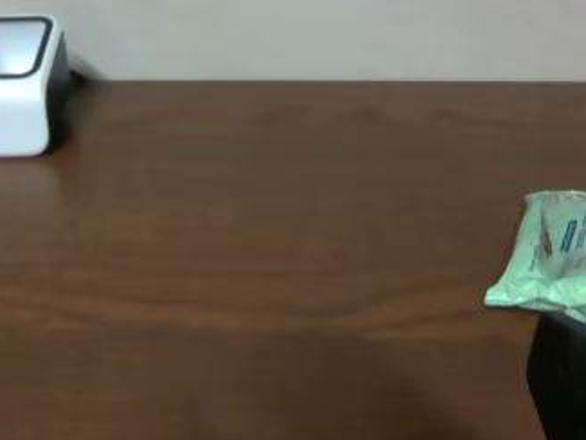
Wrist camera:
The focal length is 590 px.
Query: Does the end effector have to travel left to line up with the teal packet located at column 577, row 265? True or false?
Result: false
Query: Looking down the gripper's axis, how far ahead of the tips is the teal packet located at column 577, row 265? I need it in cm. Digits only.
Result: 20
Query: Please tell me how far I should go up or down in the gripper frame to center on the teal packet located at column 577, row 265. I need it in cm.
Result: 11 down
